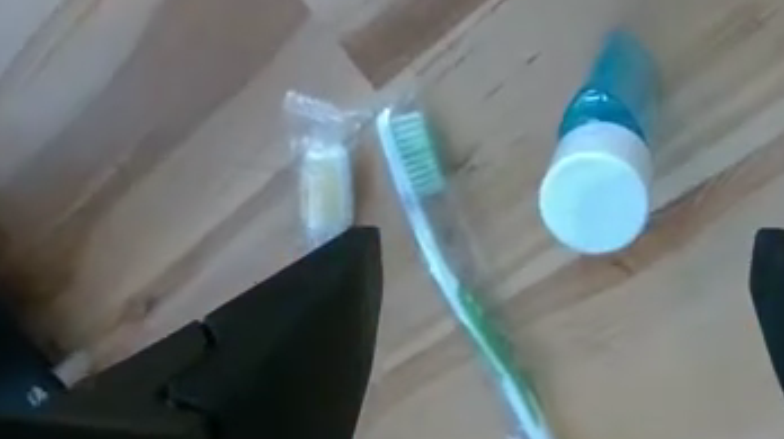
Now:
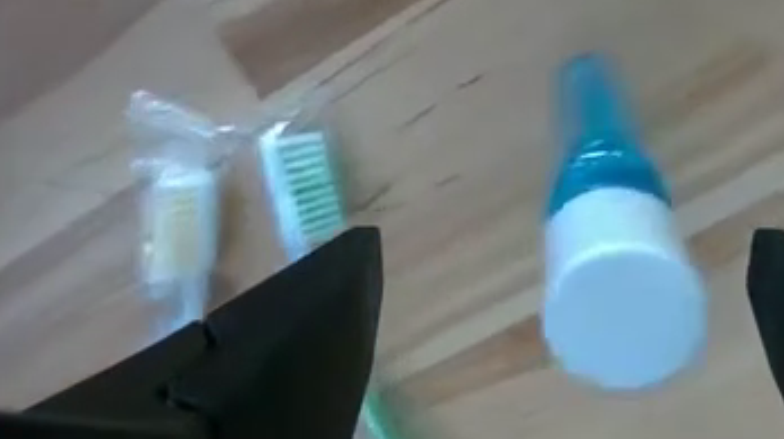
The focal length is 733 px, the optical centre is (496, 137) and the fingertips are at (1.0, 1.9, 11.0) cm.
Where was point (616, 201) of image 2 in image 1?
[595, 128]
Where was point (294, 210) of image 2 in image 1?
[403, 171]
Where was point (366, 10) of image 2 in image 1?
[445, 14]
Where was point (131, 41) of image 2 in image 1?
[284, 56]
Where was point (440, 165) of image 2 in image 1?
[513, 128]
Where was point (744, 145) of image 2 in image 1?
[757, 89]
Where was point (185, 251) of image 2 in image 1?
[331, 209]
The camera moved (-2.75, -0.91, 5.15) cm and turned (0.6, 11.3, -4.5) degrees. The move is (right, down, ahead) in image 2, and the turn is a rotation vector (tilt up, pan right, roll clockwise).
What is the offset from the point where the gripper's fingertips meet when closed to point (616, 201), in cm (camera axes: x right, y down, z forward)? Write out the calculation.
Same point in image 1: (595, 128)
Lens distortion: small
With the camera's turn undone = (595, 128) rotated by (-0.6, -11.3, 4.5) degrees = (450, 138)
Parallax in x = 450 - 616 = -166 px
Pixels from centre = 450 - 496 = -46 px
Depth = (focal length * move right - pixels from centre * move ahead) / parallax = (733 * (-2.75) - (-46) * 5.15) / (-166) = (-2015.75 - (-236.9)) / (-166) = -1778.85 / (-166) = 10.7 cm
Right of the camera = (x - centre x) * depth / focal length = (616 - 496) * 10.7 / 733 = 1.8 cm
Down from the camera = (y - centre y) * depth / focal length = (201 - 137) * 10.7 / 733 = 0.9 cm
Offset = (right, down, depth) - fingertips = (1.8, 0.9, 10.7) - (1.0, 1.9, 11.0) = (0.8, -1.0, -0.3) cm
Between the fingers? yes
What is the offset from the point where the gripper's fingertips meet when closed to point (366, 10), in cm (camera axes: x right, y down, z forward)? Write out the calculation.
Same point in image 1: (445, 14)
Lens distortion: small
With the camera's turn undone = (445, 14) rotated by (-0.6, -11.3, 4.5) degrees = (306, 8)
Parallax in x = 306 - 366 = -60 px
Pixels from centre = 306 - 496 = -190 px
Depth = (focal length * move right - pixels from centre * move ahead) / parallax = (733 * (-2.75) - (-190) * 5.15) / (-60) = (-2015.75 - (-978.5)) / (-60) = -1037.25 / (-60) = 17.3 cm
Right of the camera = (x - centre x) * depth / focal length = (366 - 496) * 17.3 / 733 = -3.1 cm
Down from the camera = (y - centre y) * depth / focal length = (10 - 137) * 17.3 / 733 = -3.0 cm
Offset = (right, down, depth) - fingertips = (-3.1, -3.0, 17.3) - (1.0, 1.9, 11.0) = (-4.1, -4.9, 6.3) cm
Between the fingers? no
